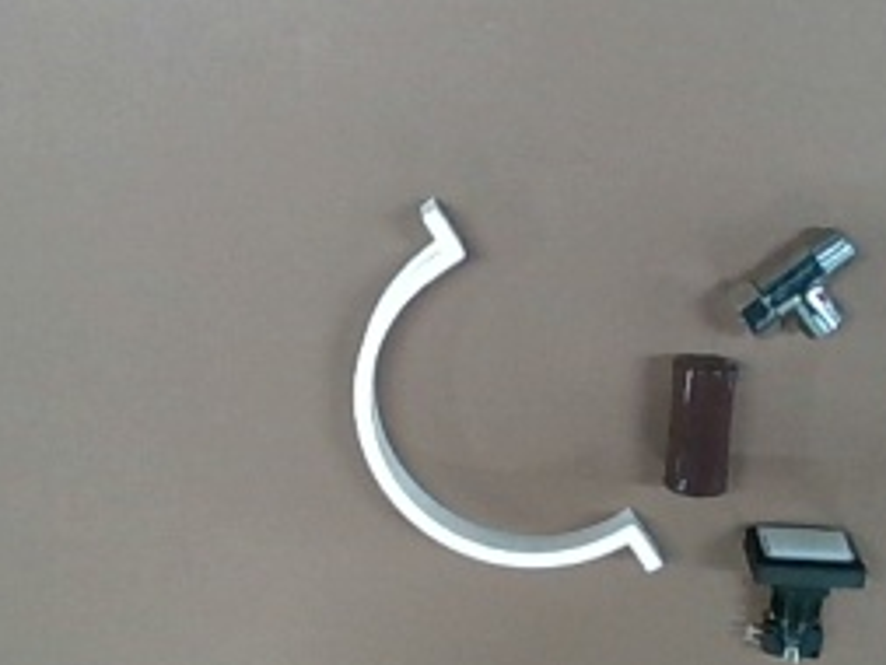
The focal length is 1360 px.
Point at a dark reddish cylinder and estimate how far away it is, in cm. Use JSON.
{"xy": [702, 383], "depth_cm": 60.9}
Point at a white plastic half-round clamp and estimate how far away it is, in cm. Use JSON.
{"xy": [625, 530], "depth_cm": 62.7}
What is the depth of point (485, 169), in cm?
61.7
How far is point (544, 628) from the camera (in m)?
0.661
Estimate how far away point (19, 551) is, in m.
0.662
